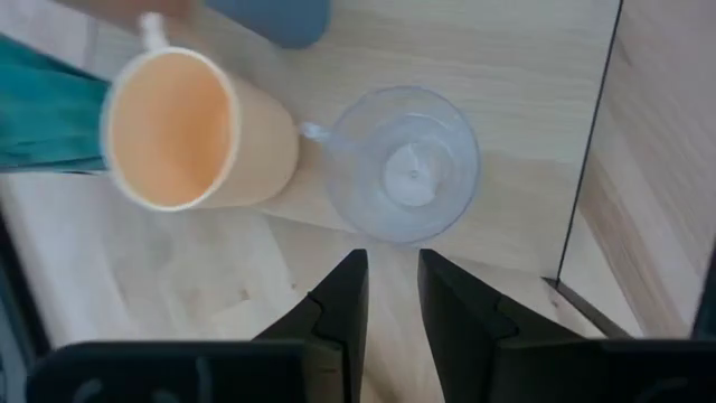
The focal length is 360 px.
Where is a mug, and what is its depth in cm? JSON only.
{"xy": [185, 129], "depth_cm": 23.3}
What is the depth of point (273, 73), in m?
0.267
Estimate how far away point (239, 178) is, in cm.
19.4
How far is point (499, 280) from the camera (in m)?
0.273
